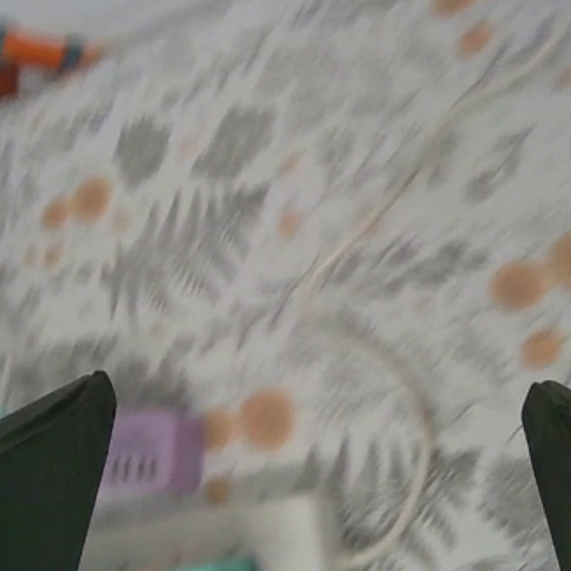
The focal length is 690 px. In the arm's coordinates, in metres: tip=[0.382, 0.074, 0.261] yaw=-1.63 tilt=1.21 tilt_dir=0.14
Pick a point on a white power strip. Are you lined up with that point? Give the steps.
White power strip: pixel (291, 535)
Spot straight below the gripper: (542, 463)
Offset right in the image ≈ -0.134 m
Offset up in the image ≈ -0.037 m
Image right, in the arm's axes = (cos(yaw), sin(yaw)) = (cos(-1.63), sin(-1.63)) = (-0.059, -0.998)
Image up, in the arm's axes = (-sin(yaw), cos(yaw)) = (0.998, -0.059)
Move = offset right × image right + offset up × image up = -0.134 × (-0.059, -0.998) + (-0.037) × (0.998, -0.059) = (-0.029, 0.136) m
New position = tip + move = (0.382, 0.074) + (-0.029, 0.136) = (0.353, 0.210) m
Length of the move = √((-0.029)² + 0.136²) = 0.139 m
Lined up (within 0.02 m)? 0.139 ≥ 0.02, so no
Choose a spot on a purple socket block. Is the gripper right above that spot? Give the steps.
Purple socket block: pixel (155, 456)
Spot straight below the gripper: (542, 463)
Offset right in the image ≈ -0.232 m
Offset up in the image ≈ 0.009 m
Image right, in the arm's axes = (cos(yaw), sin(yaw)) = (cos(-1.63), sin(-1.63)) = (-0.059, -0.998)
Image up, in the arm's axes = (-sin(yaw), cos(yaw)) = (0.998, -0.059)
Move = offset right × image right + offset up × image up = -0.232 × (-0.059, -0.998) + 0.009 × (0.998, -0.059) = (0.023, 0.231) m
New position = tip + move = (0.382, 0.074) + (0.023, 0.231) = (0.405, 0.305) m
Length of the move = √(0.023² + 0.231²) = 0.232 m
Lined up (within 0.02 m)? 0.232 ≥ 0.02, so no
